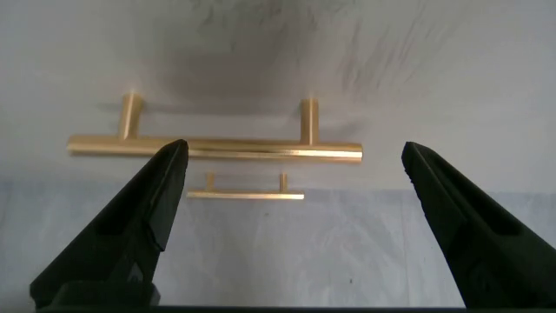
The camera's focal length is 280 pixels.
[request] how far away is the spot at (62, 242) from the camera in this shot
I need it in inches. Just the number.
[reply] 20.4
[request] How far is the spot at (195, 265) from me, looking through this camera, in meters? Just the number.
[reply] 0.520
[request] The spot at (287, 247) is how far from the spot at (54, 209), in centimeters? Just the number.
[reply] 44.3
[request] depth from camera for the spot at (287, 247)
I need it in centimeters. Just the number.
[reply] 53.3
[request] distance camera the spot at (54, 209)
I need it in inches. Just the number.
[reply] 20.9
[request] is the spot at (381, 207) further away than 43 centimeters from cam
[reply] Yes
